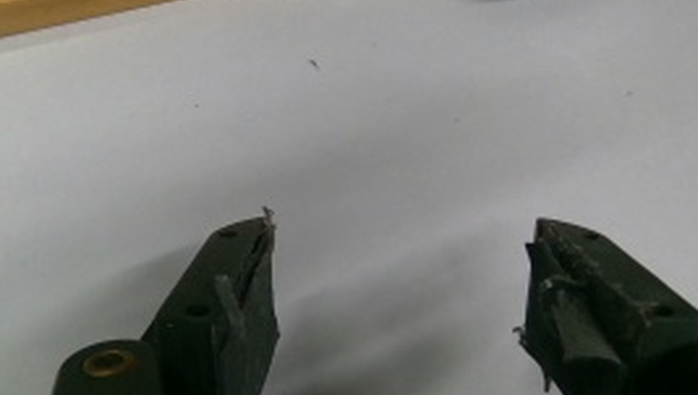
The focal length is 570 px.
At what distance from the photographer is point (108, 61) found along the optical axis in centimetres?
14.0

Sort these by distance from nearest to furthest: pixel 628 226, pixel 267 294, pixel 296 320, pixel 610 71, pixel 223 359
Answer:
pixel 223 359
pixel 267 294
pixel 296 320
pixel 628 226
pixel 610 71

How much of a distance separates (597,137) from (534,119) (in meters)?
0.019

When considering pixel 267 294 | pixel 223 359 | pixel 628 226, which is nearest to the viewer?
pixel 223 359

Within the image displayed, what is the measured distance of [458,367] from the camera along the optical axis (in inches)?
4.74

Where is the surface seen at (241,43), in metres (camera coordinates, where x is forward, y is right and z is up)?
(0.150, -0.028, 0.040)

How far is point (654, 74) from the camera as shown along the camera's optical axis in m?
0.174

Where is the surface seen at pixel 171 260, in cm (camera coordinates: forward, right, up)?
(12.0, -3.8, -1.3)

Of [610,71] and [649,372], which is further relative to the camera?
[610,71]

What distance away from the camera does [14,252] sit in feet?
0.376

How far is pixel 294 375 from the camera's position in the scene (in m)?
0.114

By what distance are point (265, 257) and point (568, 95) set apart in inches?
4.47

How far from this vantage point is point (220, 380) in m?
0.068

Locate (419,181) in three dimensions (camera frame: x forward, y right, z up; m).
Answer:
(0.141, 0.017, 0.004)

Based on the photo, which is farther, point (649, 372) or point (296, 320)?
point (296, 320)

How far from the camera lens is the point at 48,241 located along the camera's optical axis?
4.60 inches

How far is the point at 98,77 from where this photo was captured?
0.450ft

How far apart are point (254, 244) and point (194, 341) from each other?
23 millimetres

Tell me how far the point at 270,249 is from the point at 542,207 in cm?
8.1

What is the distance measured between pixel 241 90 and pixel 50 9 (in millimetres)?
47

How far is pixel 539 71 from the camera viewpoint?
0.543 ft

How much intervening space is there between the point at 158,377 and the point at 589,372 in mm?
56
